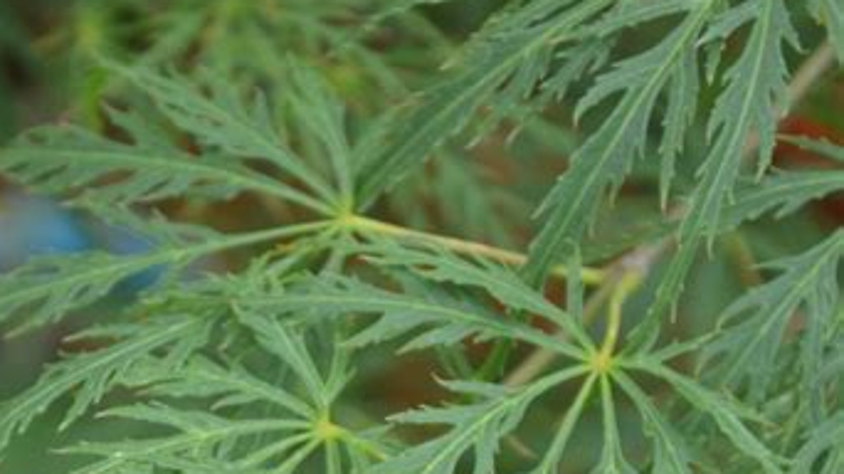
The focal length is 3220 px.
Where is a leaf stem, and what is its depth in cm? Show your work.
Position in the image: (465, 245)
Opposite edges: (346, 218), (603, 277)
Size in the image = √((603 - 346)² + (277 - 218)²) = 264 px
Physical size ≈ 3.6 cm
Distance from the camera = focal length × physical size / size in the image = 3220 × 3.6 / 264 = 43.9 cm
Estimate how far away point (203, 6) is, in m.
0.565
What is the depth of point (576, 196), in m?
0.425
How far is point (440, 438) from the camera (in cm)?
41.4
